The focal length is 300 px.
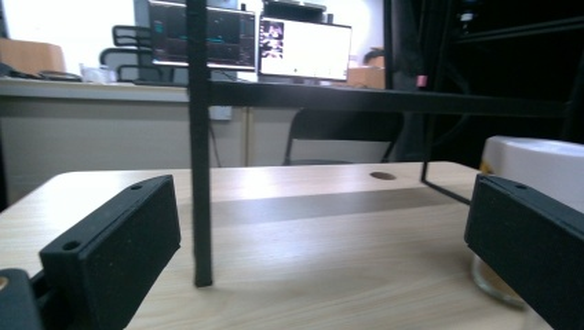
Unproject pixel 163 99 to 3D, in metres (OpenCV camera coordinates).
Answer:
(-0.657, -0.336, 1.524)

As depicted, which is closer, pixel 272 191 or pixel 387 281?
pixel 387 281

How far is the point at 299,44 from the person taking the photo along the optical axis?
197.9 centimetres

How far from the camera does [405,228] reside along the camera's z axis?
1.210ft

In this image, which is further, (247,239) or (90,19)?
(90,19)

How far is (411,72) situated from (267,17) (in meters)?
0.973

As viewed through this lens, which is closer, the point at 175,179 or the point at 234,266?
the point at 234,266

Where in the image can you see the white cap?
[535, 161]

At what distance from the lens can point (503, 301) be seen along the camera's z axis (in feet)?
0.814

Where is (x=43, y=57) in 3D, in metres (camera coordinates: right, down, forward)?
(-2.349, -1.027, 2.809)

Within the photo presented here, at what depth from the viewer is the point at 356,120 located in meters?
1.129

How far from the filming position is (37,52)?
9.167ft

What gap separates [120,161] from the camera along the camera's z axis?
1.539m

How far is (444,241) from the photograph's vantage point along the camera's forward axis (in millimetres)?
344

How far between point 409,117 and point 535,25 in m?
0.630

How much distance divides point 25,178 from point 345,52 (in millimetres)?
1942

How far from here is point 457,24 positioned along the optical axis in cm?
142.2

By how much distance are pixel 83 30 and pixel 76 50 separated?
0.177 m
